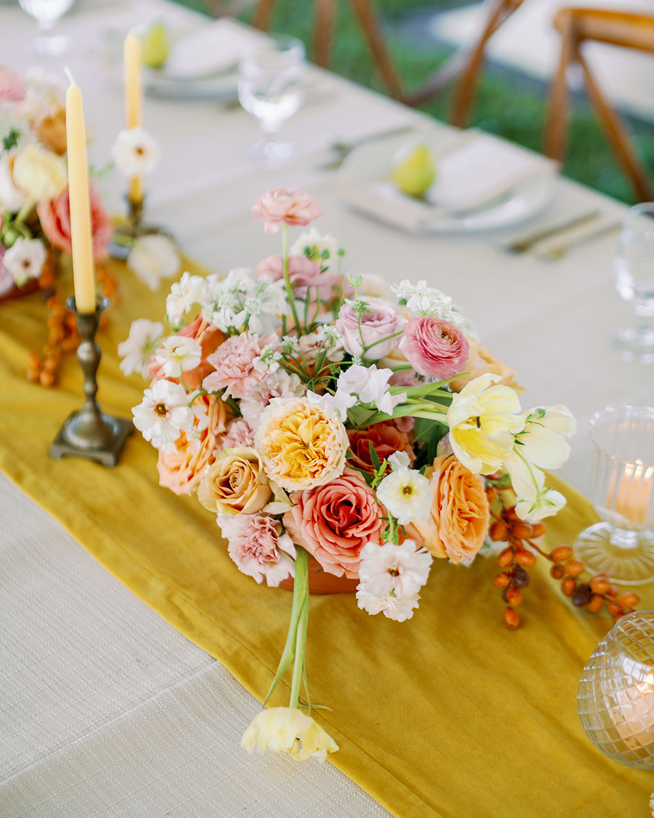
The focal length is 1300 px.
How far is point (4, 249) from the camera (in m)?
1.36
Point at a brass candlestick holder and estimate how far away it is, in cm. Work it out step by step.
Position in the image: (91, 419)
Opposite edges: (74, 300), (92, 460)
Size in the image = √((92 - 74)² + (460 - 300)²) = 161 px
True size ≈ 15.8 cm
Depth = focal length × true size / size in the image = 1300 × 15.8 / 161 = 127.6 cm
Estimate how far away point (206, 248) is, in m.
1.57
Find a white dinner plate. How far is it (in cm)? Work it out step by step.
Position in the image: (421, 213)
Opposite edges: (337, 177), (547, 205)
Size in the image = √((547 - 337)² + (205 - 177)²) = 212 px
True size ≈ 26.5 cm
Depth = focal length × true size / size in the image = 1300 × 26.5 / 212 = 162.5 cm
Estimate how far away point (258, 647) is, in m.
1.11
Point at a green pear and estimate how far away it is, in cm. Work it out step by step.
Position in the image: (414, 171)
Opposite edges: (409, 195), (420, 144)
Size in the image = √((420 - 409)² + (195 - 144)²) = 52 px
True size ≈ 6.4 cm
Depth = focal length × true size / size in the image = 1300 × 6.4 / 52 = 160.0 cm
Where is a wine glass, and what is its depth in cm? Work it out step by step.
Position in the image: (273, 93)
Opposite edges: (270, 167), (275, 35)
Size in the image = √((275 - 270)² + (167 - 35)²) = 132 px
True size ≈ 17.4 cm
Depth = focal length × true size / size in the image = 1300 × 17.4 / 132 = 171.4 cm
